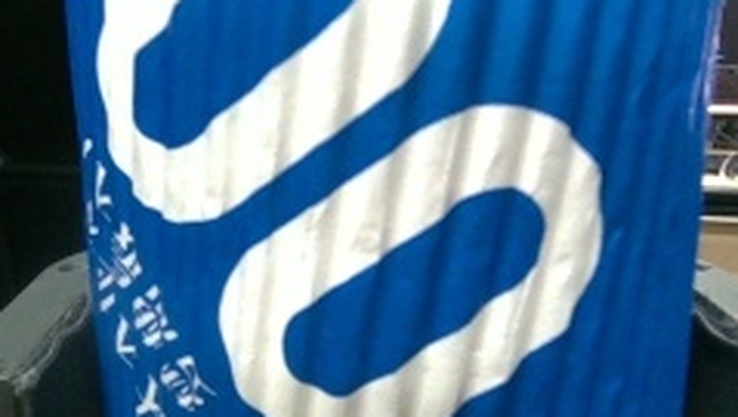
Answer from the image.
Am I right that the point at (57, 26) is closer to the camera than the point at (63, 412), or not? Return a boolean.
false
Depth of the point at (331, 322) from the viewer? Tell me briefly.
Approximately 53 millimeters.
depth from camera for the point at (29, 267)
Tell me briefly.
About 1262 millimeters.
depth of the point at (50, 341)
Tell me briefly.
That's 68 millimeters.
